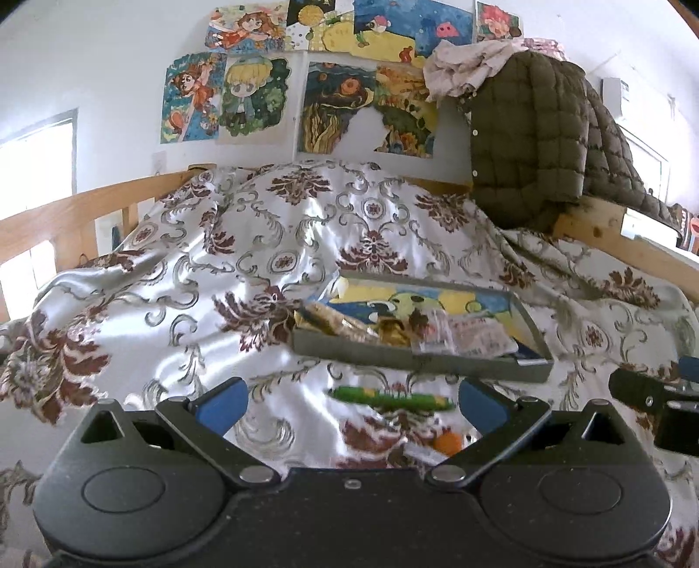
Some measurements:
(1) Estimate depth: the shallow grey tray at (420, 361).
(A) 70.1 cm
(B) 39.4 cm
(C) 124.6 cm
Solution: (B)
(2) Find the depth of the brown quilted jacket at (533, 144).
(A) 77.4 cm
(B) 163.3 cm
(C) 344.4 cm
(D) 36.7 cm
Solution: (A)
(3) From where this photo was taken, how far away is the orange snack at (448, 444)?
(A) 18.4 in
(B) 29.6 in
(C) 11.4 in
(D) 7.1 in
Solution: (C)
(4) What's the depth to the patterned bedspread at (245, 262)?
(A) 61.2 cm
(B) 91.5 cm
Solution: (A)
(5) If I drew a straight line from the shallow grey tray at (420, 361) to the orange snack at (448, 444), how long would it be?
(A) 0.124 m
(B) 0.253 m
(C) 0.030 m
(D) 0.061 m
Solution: (A)
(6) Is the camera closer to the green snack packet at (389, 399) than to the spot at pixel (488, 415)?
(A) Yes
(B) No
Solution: (B)
